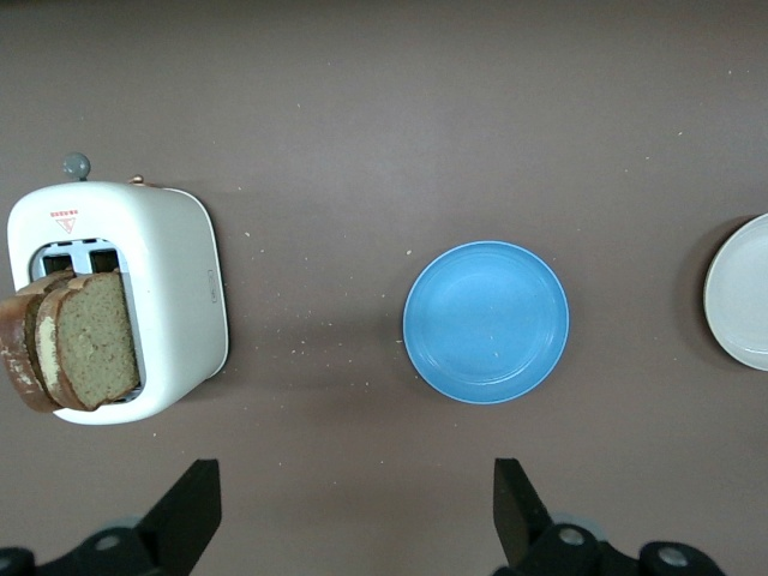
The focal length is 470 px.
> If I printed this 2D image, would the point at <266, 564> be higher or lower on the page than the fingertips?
The point at <266, 564> is lower in the 2D image.
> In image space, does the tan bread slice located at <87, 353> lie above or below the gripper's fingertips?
In the photo, the tan bread slice located at <87, 353> is above the gripper's fingertips.
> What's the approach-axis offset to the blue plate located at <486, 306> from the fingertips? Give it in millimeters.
409 millimeters forward.
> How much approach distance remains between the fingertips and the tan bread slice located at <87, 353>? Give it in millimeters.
The tan bread slice located at <87, 353>: 207 millimeters.
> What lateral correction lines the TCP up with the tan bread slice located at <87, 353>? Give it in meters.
Just about 0.232 meters to the left.
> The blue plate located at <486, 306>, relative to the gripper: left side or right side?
The answer is right.
